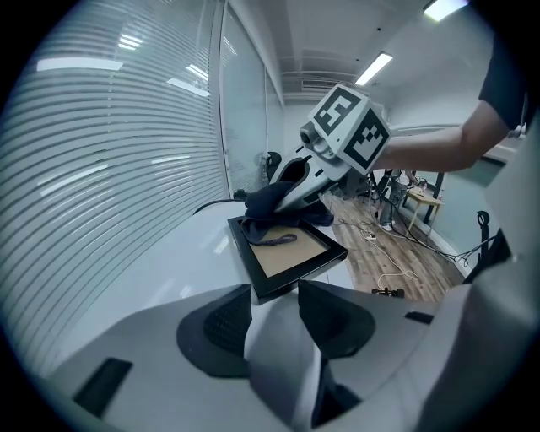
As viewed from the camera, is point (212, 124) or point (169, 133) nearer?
point (169, 133)

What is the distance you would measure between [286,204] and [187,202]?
45.3 centimetres

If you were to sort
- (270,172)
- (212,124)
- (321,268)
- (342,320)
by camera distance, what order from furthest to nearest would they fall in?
(270,172)
(212,124)
(321,268)
(342,320)

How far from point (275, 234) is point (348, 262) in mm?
1491

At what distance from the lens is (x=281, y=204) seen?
190 millimetres

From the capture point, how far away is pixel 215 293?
6.8 centimetres

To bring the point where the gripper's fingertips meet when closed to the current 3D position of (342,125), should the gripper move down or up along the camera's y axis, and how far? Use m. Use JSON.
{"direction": "up", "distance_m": 0.143}

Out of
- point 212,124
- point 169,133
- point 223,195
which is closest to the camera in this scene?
point 169,133

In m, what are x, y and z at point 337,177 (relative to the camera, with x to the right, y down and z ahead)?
(0.076, -0.045, 0.134)

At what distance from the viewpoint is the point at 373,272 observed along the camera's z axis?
107.9 cm

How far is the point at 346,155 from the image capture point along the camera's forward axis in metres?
0.111

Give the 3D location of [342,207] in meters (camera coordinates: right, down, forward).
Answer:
(1.488, -0.178, 2.454)

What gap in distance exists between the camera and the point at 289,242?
0.143 metres

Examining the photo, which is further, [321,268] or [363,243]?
[363,243]

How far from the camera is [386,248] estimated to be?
1.345m

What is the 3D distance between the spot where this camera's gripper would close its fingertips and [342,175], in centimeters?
12.5

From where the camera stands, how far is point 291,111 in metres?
2.604

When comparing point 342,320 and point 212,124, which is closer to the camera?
point 342,320

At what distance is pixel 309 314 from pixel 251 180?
1.118 metres

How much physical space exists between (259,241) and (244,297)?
0.071 metres

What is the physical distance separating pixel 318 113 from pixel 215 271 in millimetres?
233

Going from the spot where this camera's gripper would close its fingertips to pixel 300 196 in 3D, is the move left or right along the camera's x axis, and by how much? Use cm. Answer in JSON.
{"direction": "right", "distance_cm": 3.2}

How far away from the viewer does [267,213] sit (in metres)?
0.194

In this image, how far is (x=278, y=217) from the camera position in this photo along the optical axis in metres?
0.204

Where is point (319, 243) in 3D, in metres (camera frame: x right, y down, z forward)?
(0.055, 0.031, 0.139)

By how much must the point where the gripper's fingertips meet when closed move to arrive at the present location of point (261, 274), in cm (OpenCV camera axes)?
(-1.7, 0.2, 0.4)

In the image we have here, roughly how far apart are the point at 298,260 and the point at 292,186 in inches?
4.20
